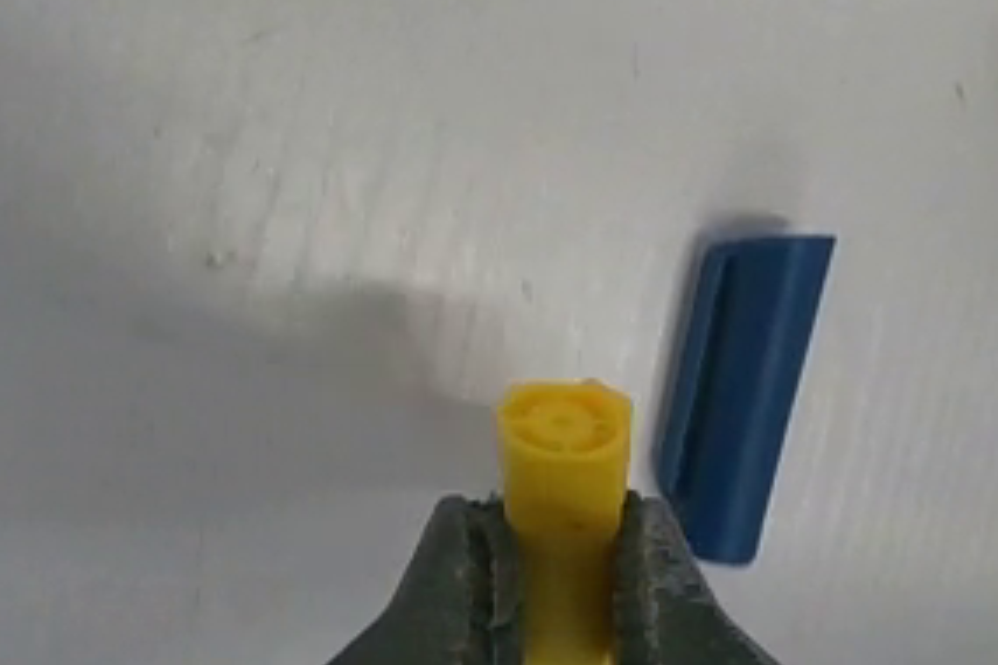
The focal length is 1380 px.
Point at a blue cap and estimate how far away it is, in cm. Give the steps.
Location: (758, 288)
Opposite edges: (675, 374), (793, 404)
Size in the image = sqrt((793 - 675)^2 + (404 - 374)^2) = 122 px
Real size: about 1.5 cm
Depth = focal length * real size / size in the image = 1380 * 1.5 / 122 = 17.0 cm
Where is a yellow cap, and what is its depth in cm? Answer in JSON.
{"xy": [562, 435], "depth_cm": 12.6}
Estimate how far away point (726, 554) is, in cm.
16.8
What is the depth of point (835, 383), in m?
0.181
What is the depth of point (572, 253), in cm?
16.0
